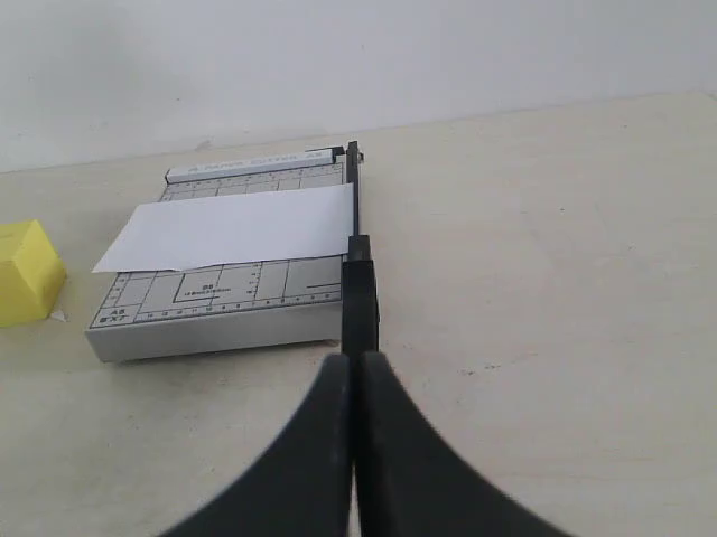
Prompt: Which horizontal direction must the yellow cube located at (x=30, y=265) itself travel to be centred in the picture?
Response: right

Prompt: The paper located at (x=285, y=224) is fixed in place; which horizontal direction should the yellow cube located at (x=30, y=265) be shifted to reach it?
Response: right

